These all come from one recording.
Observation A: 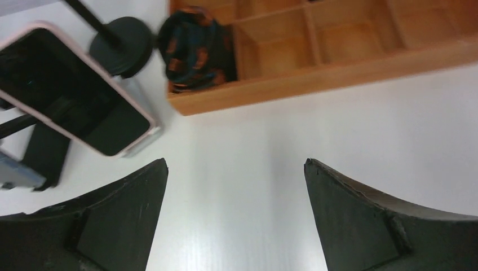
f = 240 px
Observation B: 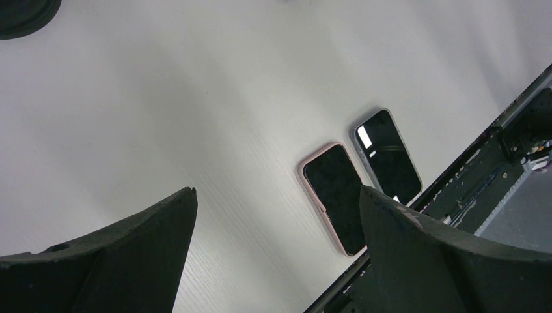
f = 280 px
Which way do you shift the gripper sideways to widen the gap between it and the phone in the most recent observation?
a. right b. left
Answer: b
